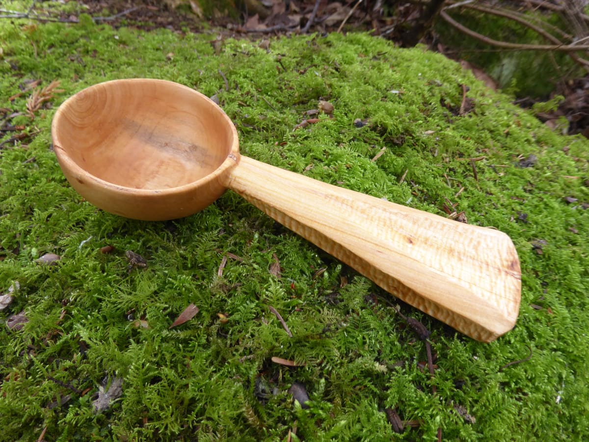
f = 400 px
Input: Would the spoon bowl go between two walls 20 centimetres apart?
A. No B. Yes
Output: B.
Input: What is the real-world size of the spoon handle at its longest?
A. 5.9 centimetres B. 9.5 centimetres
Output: B.
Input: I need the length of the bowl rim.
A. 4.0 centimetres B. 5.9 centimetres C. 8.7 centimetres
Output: B.
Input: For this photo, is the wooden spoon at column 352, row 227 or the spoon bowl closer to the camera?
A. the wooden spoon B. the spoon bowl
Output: A.
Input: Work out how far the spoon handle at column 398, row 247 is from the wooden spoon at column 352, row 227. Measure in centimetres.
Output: 1.5 centimetres.
